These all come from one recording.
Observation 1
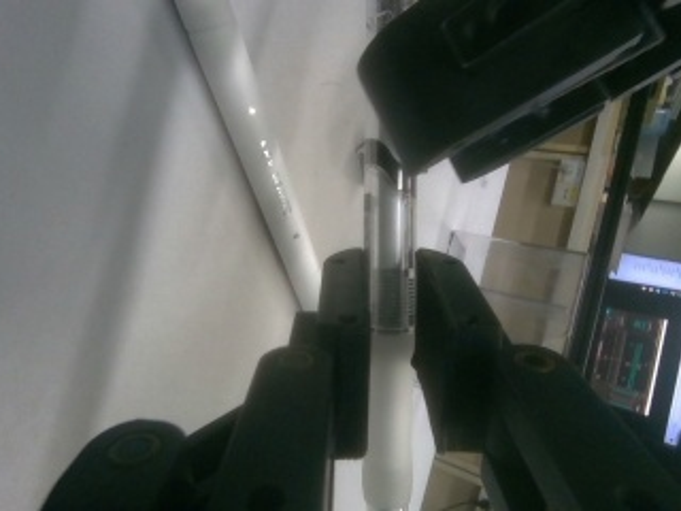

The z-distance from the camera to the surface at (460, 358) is 6.9 centimetres.
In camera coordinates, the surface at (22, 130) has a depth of 9.2 centimetres.
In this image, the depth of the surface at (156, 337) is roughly 13.4 centimetres.
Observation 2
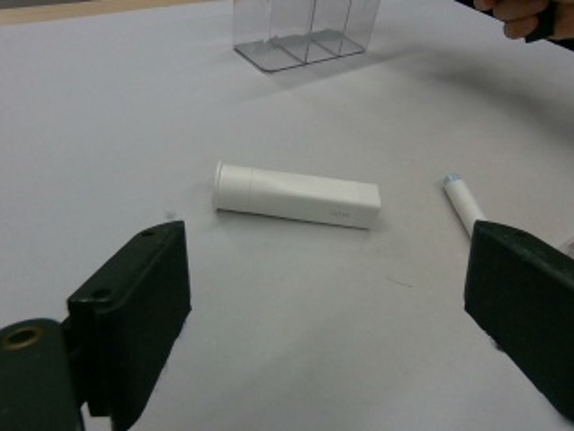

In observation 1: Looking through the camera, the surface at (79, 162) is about 10.4 centimetres away.
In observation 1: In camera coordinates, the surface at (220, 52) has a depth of 11.9 centimetres.
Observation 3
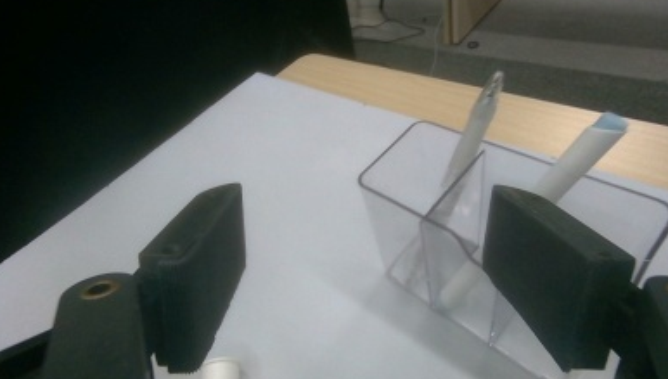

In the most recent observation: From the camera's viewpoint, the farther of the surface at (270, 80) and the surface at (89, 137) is the surface at (89, 137).
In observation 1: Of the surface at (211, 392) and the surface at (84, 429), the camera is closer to the surface at (84, 429).
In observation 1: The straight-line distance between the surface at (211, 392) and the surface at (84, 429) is 4.6 centimetres.
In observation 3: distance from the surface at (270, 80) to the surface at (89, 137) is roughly 60.6 centimetres
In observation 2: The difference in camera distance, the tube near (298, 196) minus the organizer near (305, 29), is -12.2 centimetres.
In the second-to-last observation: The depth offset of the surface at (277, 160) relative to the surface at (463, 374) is 8.8 centimetres.
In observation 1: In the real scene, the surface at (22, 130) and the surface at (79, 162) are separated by 1.3 centimetres, point to point.
